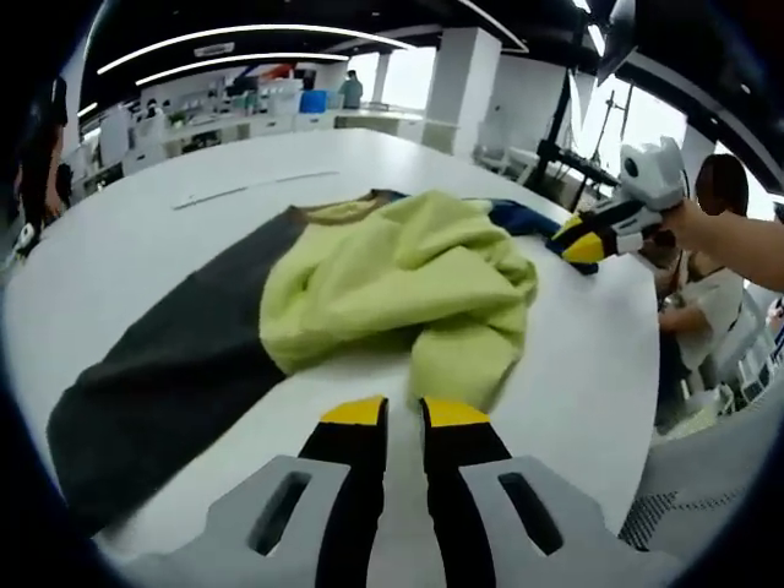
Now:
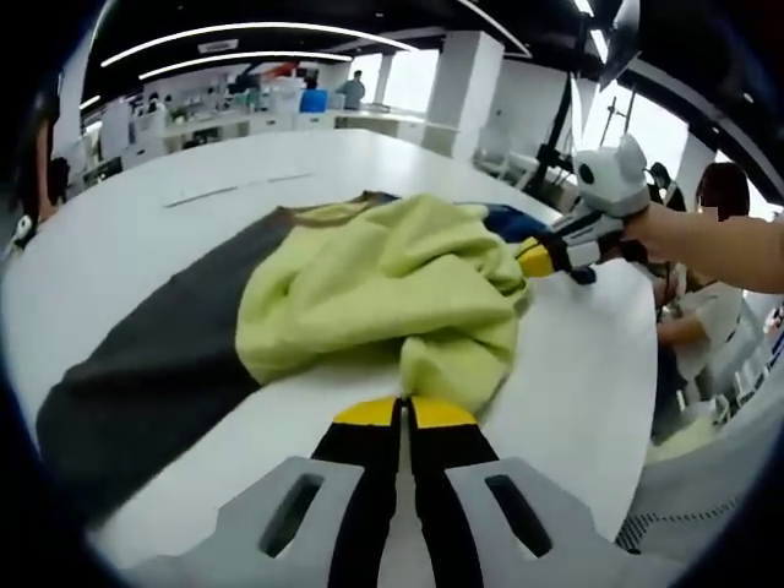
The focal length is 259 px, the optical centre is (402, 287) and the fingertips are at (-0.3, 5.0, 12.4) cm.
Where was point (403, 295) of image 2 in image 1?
[418, 285]
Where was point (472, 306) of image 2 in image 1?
[484, 294]
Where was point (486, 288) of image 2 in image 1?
[496, 277]
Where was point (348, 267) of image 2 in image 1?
[365, 261]
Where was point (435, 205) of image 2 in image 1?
[443, 201]
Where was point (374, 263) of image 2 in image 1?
[389, 257]
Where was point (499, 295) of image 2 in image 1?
[508, 284]
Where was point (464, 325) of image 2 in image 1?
[477, 310]
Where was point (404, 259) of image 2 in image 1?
[417, 252]
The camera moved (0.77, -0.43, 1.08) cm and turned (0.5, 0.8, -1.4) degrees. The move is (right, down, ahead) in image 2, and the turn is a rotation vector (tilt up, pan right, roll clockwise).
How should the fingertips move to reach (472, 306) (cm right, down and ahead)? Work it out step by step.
Match in image 1: (484, 294)
Lens distortion: small
With the camera's turn undone = (484, 294) rotated by (-0.5, -0.8, 1.4) degrees = (480, 298)
Disparity in x = 480 - 472 = 8 px, too small to triangulate
Depth by eye: about 14.4 cm
Right of the camera = (x - centre x) * depth / focal length = (472 - 402) * 14.4 / 259 = 3.9 cm
Down from the camera = (y - centre y) * depth / focal length = (306 - 287) * 14.4 / 259 = 1.1 cm
Offset = (right, down, depth) - fingertips = (3.9, 1.1, 14.4) - (-0.3, 5.0, 12.4) = (4.2, -3.9, 2.0) cm
Between the fingers? no
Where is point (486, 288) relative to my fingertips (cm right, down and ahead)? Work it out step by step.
Match in image 1: (496, 277)
Lens distortion: small
With the camera's turn undone = (496, 277) rotated by (-0.5, -0.8, 1.4) degrees = (492, 282)
Disparity in x = 492 - 486 = 6 px, too small to triangulate
Depth by eye: about 16.0 cm
Right of the camera: about 5.4 cm
Down from the camera: about 0.0 cm
Offset = (right, down, depth) - fingertips = (5.4, 0.0, 16.0) - (-0.3, 5.0, 12.4) = (5.7, -5.0, 3.6) cm
Between the fingers? no
